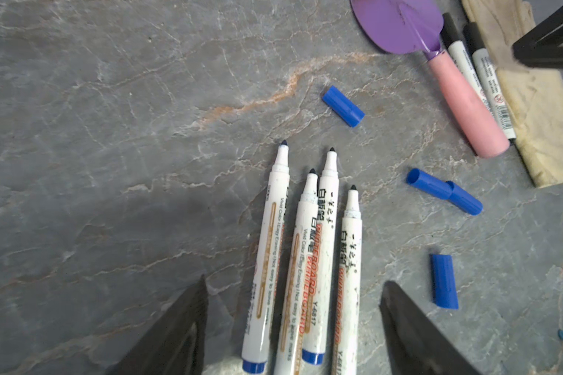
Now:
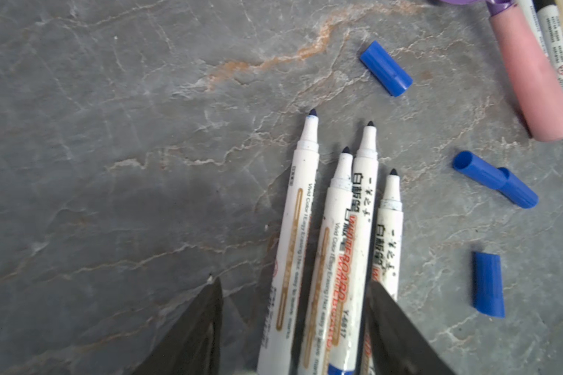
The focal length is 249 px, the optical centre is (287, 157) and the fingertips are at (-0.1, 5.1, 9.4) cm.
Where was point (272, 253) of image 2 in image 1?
[253, 257]
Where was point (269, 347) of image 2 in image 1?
[251, 334]
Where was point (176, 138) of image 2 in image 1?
[175, 167]
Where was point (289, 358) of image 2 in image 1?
[268, 342]
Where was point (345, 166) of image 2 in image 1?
[311, 184]
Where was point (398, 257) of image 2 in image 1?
[359, 257]
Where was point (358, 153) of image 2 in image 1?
[323, 173]
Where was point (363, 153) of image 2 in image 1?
[326, 173]
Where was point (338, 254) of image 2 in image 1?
[307, 255]
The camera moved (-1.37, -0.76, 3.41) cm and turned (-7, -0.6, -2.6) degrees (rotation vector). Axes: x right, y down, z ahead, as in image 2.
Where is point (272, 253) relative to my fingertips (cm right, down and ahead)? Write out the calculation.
In image 1: (253, 257)
Lens distortion: small
Without the rotation = (253, 257) rotated by (7, 0.6, 2.6) degrees = (253, 222)
Shift in y = 222 - 253 = -31 px
Pixels from centre = 222 - 157 = 65 px
Depth = (focal length * move down - pixels from centre * move ahead) / shift = (249 * (-0.76) - 65 * 3.41) / (-31) = (-189.24 - 221.65) / (-31) = -410.89 / (-31) = 13.3 cm
Right of the camera ~ -0.8 cm
Down from the camera ~ 4.8 cm
From the fingertips = (right, down, depth) - fingertips = (-0.8, 4.8, 13.3) - (-0.1, 5.1, 9.4) = (-0.7, -0.3, 3.9) cm
Is that point where the fingertips would close? no
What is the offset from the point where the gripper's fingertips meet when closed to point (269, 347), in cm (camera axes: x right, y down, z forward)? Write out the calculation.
In image 1: (251, 334)
Lens distortion: small
Without the rotation = (251, 334) rotated by (7, 0.6, 2.6) degrees = (249, 290)
Shift in y = 290 - 347 = -57 px
Pixels from centre = 290 - 157 = 133 px
Depth = (focal length * move down - pixels from centre * move ahead) / shift = (249 * (-0.76) - 133 * 3.41) / (-57) = (-189.24 - 453.53) / (-57) = -642.77 / (-57) = 11.3 cm
Right of the camera ~ -0.8 cm
Down from the camera ~ 8.1 cm
From the fingertips = (right, down, depth) - fingertips = (-0.8, 8.1, 11.3) - (-0.1, 5.1, 9.4) = (-0.7, 3.0, 1.9) cm
Is that point where the fingertips would close? no
